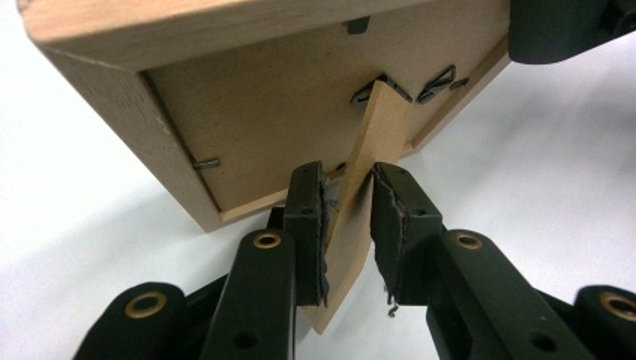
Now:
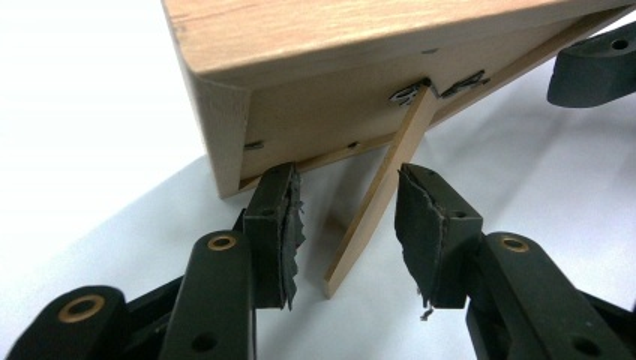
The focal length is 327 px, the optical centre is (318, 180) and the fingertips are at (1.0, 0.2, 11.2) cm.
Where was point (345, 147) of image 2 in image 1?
[334, 170]
